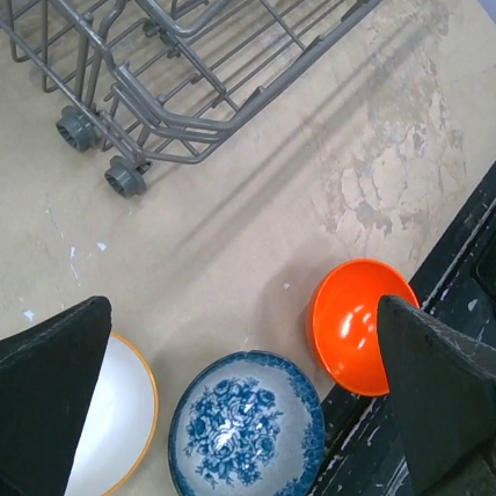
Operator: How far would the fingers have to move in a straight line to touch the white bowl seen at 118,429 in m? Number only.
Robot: 0.219
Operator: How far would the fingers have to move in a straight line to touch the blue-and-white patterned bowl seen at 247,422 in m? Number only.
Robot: 0.253
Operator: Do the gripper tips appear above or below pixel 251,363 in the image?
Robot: above
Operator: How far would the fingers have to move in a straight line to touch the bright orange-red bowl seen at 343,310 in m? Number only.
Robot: 0.274
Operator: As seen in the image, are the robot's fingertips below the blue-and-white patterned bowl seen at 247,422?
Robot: no
